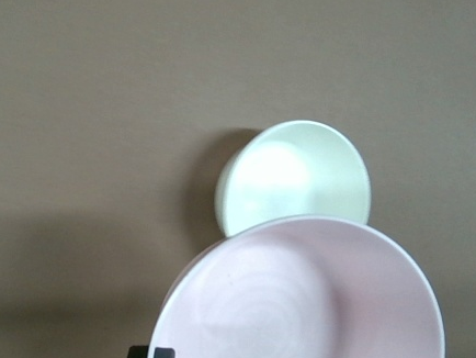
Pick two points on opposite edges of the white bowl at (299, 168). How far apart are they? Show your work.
True span ≈ 11.4 cm
Edges: (218, 182), (366, 168)
Span in pixels = √((366 − 218)² + (182 − 168)²) = 149 px
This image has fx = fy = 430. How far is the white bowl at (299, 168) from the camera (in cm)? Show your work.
Distance from the camera = focal length × true span / span in pixels = 430 × 11.4 / 149 = 32.9 cm
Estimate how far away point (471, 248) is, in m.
0.411
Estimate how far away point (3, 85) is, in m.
0.279
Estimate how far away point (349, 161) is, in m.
0.323
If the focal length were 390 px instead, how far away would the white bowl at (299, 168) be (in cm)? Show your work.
Distance from the camera = focal length × true span / span in pixels = 390 × 11.4 / 149 = 29.8 cm
